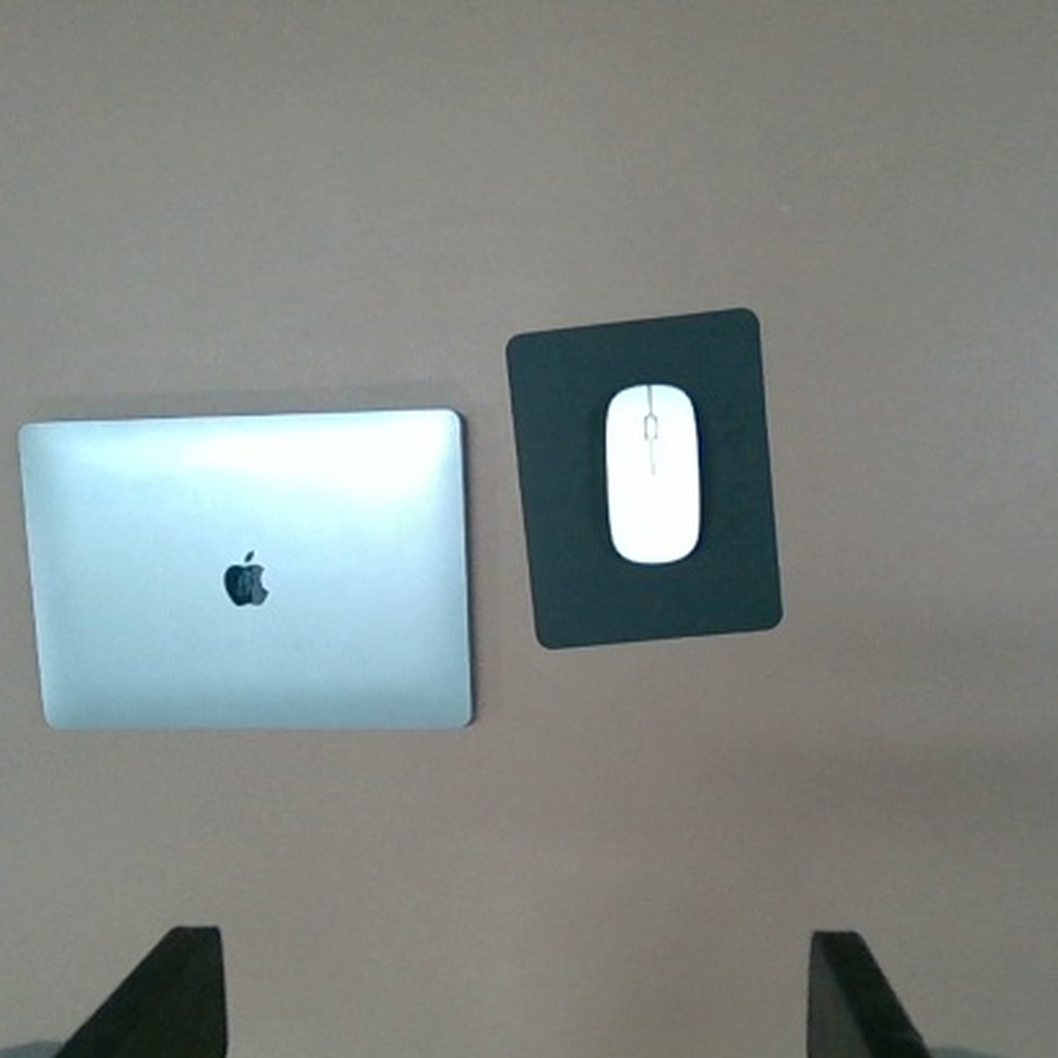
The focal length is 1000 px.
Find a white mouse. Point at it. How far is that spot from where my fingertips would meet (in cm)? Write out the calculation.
Where the fingertips would meet: pixel (515, 983), depth ≈ 16.4 cm
White mouse: pixel (653, 453), depth ≈ 63.4 cm
Forward = object depth - fingertip depth = 63.4 - 16.4 = 47.0 cm
Right of the fingertips ≈ 5.8 cm
Down from the fingertips ≈ -16.0 cm
Distance = √(forward² + right² + down²) = √(47.0² + 5.8² + (-16.0)²) = 50.0 cm
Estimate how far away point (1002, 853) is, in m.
0.668
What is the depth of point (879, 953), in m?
0.681
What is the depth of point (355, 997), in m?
0.709
